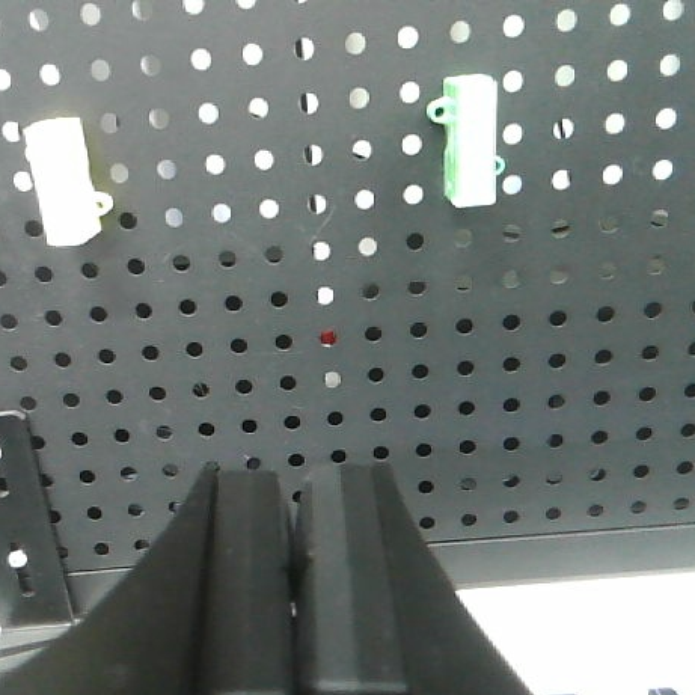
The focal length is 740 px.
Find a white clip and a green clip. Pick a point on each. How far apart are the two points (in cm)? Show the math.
White clip: at (68, 180), depth ≈ 23.2 cm
Green clip: at (469, 139), depth ≈ 22.5 cm
Offset in the image plane ≈ 12.4 cm
Depth offset = 23.2 - 22.5 = 0.7 cm
Straight-line distance = sqrt(offset in the image plane^2 + depth offset^2) = sqrt(12.4^2 + 0.7^2) = 12.4 cm
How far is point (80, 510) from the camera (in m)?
0.287
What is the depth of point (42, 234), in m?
0.251
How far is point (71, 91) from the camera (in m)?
0.236
